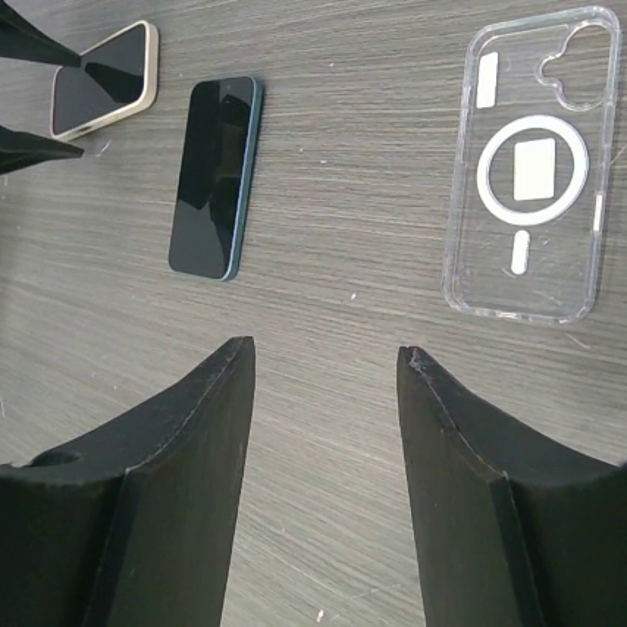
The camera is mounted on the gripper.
The phone case at [532, 153] lies roughly 19.5 cm from the fingertips.
